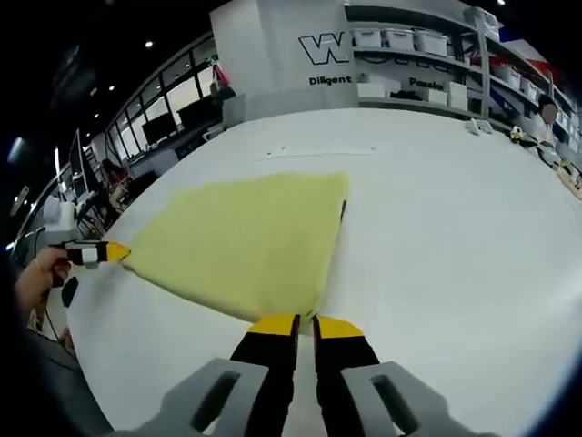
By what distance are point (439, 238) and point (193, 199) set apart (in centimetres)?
38.4

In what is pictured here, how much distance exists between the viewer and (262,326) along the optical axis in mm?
89

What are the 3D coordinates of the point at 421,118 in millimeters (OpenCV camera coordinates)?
(472, -431, 559)

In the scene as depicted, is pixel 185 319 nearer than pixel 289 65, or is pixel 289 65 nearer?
pixel 185 319

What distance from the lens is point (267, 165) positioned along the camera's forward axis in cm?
36.8

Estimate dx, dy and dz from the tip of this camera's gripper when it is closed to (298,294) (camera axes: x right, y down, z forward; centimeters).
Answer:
(-1.4, -0.3, 1.6)

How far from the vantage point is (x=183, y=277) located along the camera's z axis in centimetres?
18.1

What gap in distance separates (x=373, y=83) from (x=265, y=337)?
2.10 metres

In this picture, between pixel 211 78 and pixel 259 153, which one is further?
pixel 211 78

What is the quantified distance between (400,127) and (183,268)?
62.5 cm

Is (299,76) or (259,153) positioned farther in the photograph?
(299,76)

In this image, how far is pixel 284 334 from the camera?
8.2 centimetres

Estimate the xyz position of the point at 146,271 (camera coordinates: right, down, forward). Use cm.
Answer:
(-21.5, 6.1, 19.7)

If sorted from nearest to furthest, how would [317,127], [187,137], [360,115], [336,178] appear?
[336,178], [317,127], [360,115], [187,137]

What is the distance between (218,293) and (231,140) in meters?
0.65

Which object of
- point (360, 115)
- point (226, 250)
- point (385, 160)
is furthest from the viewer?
point (360, 115)

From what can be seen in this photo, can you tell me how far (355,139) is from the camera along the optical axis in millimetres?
407

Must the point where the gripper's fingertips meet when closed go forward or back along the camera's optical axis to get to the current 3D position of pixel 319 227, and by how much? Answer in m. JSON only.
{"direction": "forward", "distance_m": 0.069}

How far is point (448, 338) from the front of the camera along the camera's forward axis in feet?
0.31

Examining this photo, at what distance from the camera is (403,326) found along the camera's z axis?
115 mm

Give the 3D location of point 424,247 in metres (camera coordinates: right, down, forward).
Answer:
(0.121, 0.019, 0.162)

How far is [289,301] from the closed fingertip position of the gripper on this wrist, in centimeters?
2.4

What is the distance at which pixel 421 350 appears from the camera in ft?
0.32

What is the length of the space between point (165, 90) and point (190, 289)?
4.72 metres

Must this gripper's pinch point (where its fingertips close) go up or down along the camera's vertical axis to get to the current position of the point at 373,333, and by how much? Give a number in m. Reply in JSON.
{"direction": "down", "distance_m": 0.021}

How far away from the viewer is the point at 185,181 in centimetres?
42.2

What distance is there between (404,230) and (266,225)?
15.2 cm
